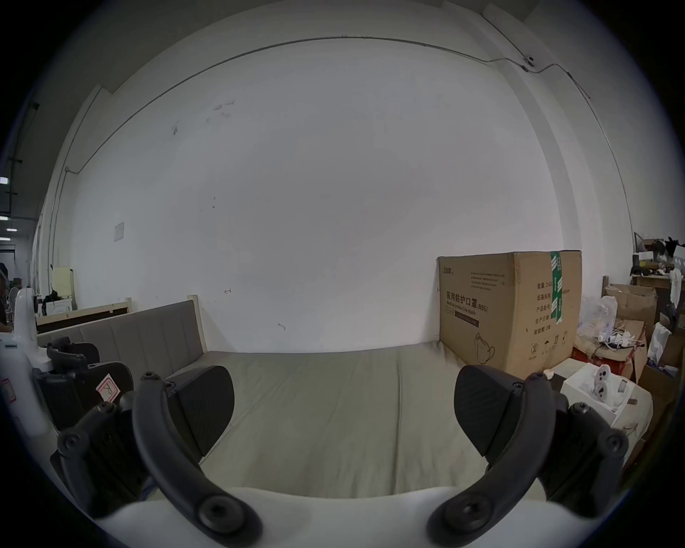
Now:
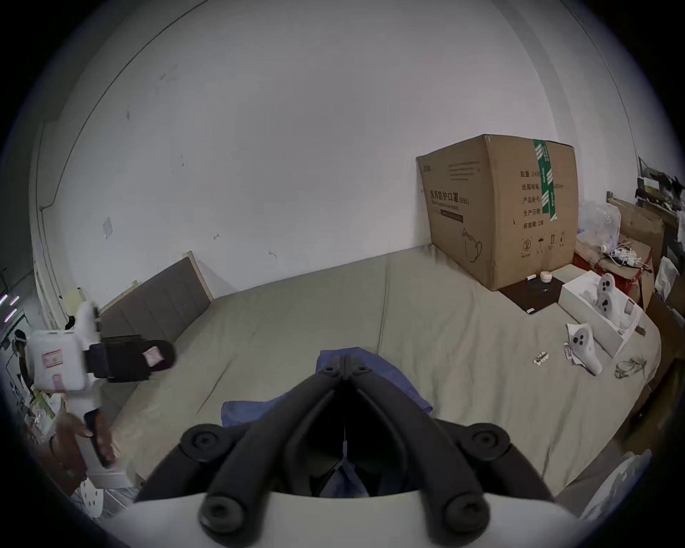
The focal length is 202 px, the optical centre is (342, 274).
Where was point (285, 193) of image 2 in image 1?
[308, 269]
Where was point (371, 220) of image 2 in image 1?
[386, 313]
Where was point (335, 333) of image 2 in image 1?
[350, 426]
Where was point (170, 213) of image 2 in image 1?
[186, 248]
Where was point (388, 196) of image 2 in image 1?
[406, 292]
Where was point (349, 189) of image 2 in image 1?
[371, 280]
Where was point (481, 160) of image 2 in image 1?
[506, 275]
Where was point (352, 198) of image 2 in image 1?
[373, 289]
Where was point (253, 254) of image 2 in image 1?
[261, 321]
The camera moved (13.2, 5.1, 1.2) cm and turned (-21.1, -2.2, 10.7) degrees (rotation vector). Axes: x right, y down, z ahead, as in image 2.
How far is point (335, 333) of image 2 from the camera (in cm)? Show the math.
Match in image 1: (350, 426)
Lens distortion: too large to triangulate
Depth ≈ 61.5 cm
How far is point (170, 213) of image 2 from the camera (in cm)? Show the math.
Match in image 1: (186, 248)
Lens distortion: too large to triangulate
Depth ≈ 103.6 cm
